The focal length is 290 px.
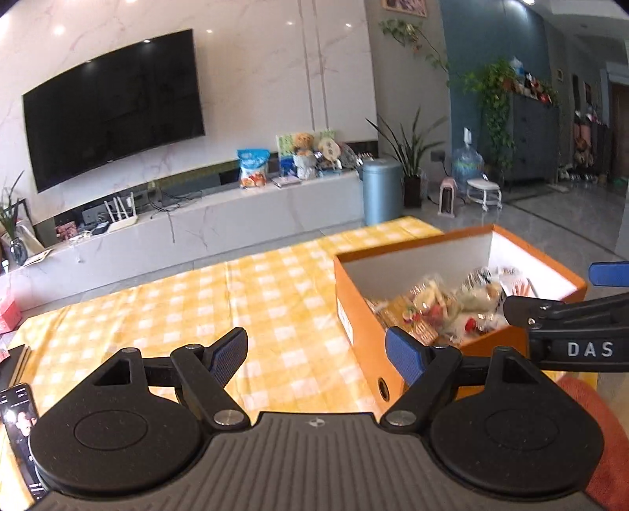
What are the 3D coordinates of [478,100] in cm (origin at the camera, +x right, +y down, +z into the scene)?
(143.6, -144.2, 202.0)

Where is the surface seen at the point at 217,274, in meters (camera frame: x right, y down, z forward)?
(-0.215, 0.026, 0.611)

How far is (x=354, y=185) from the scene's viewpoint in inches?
69.87

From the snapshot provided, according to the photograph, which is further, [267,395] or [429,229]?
[429,229]

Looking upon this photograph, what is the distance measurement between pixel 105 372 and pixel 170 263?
168.8 centimetres

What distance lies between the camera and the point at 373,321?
0.873 ft

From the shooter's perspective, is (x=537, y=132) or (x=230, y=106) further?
(x=537, y=132)

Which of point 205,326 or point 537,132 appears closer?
point 205,326

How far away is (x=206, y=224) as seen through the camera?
1561mm

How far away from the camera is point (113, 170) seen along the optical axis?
1433 millimetres

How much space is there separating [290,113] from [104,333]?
1.675 metres

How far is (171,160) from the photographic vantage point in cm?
156.0

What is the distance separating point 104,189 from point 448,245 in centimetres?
191.5

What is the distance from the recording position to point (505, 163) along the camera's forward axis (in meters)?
2.107

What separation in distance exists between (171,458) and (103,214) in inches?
78.79

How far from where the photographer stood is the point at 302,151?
5.688 feet

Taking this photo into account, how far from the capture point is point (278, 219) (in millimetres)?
1701
